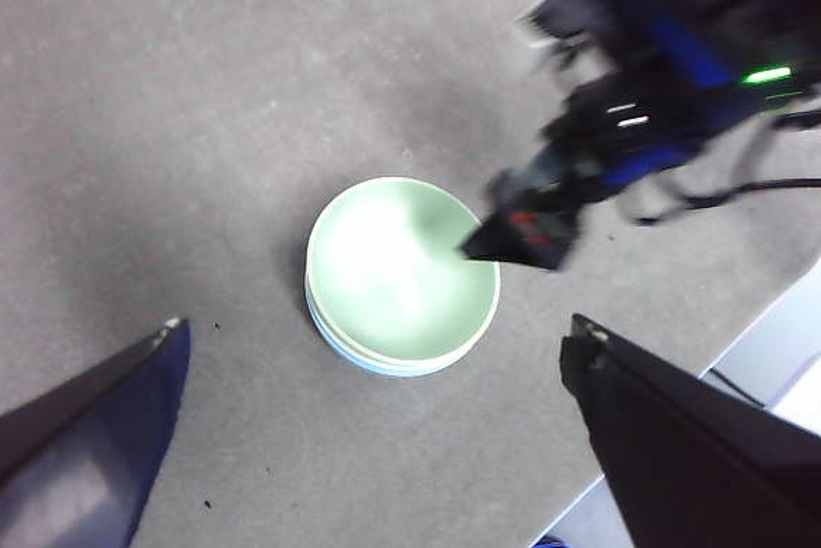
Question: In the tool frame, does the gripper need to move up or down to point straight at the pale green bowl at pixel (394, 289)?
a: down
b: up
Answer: a: down

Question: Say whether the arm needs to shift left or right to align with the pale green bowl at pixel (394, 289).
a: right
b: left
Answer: a: right

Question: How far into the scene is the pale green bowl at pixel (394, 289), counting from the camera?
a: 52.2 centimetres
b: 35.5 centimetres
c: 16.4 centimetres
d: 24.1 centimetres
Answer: a: 52.2 centimetres

